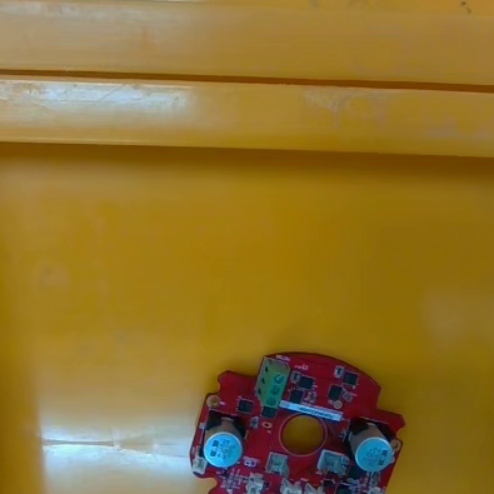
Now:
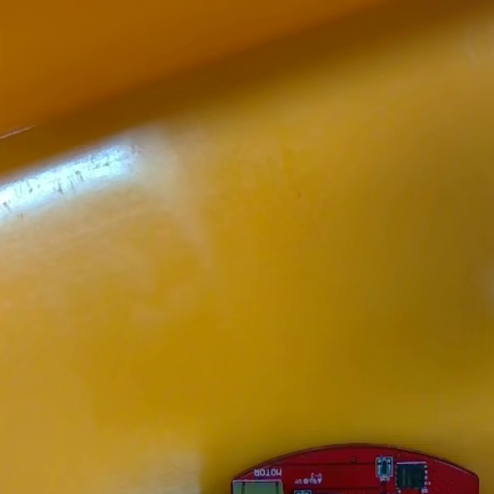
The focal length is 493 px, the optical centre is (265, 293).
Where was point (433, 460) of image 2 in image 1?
[362, 374]
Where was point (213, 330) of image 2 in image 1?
[282, 278]
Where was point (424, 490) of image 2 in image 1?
[354, 387]
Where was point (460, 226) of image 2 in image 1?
[413, 266]
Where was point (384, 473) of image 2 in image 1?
[338, 374]
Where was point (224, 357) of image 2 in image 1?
[283, 293]
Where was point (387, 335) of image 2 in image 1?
[362, 306]
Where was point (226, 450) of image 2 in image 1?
[266, 339]
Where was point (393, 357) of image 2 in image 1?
[362, 317]
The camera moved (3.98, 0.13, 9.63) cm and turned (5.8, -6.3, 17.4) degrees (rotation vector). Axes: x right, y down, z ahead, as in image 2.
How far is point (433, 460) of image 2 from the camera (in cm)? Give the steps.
In image 1: (362, 374)
Lens distortion: small
Corrected for the turn = (362, 374) rotated by (-5.8, 6.3, -17.4) degrees = (450, 386)
Disparity in y = 386 - 460 = -74 px
Pixels from centre = 386 - 293 = 93 px
Depth = (focal length · move down - pixels from centre · move ahead) / disparity = (493 · 0.13 - 93 · 9.63) / (-74) = (64.09 - 895.59) / (-74) = -831.5 / (-74) = 11.2 cm
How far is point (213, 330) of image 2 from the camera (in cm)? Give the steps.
In image 1: (282, 278)
Lens distortion: small
Corrected for the turn = (282, 278) rotated by (-5.8, 6.3, -17.4) degrees = (338, 315)
Disparity in x = 338 - 213 = 125 px
Pixels from centre = 338 - 265 = 73 px
Depth = (focal length · move right - pixels from centre · move ahead) / disparity = (493 · 3.98 - 73 · 9.63) / 125 = (1962.14 - 702.99) / 125 = 1259.15 / 125 = 10.1 cm
